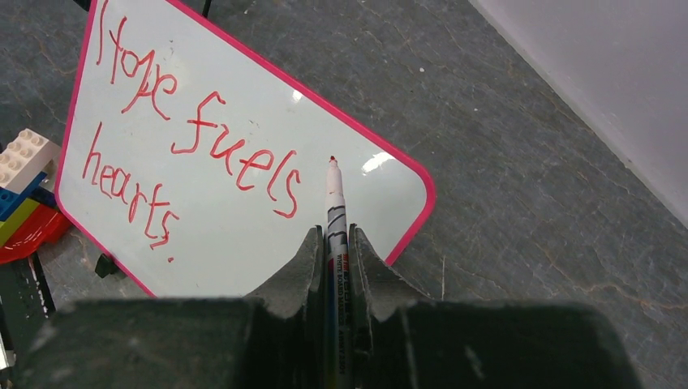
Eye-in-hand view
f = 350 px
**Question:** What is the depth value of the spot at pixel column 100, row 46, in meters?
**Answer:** 0.322 m

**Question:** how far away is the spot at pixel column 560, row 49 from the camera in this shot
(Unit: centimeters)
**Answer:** 50.0 cm

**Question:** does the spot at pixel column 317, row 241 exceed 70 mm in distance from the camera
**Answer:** yep

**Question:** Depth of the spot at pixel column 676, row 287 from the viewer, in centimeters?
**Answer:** 41.8 cm

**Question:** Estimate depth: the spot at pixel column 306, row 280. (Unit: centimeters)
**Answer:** 8.9 cm

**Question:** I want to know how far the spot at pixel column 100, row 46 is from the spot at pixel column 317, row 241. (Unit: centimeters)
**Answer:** 33.2 cm

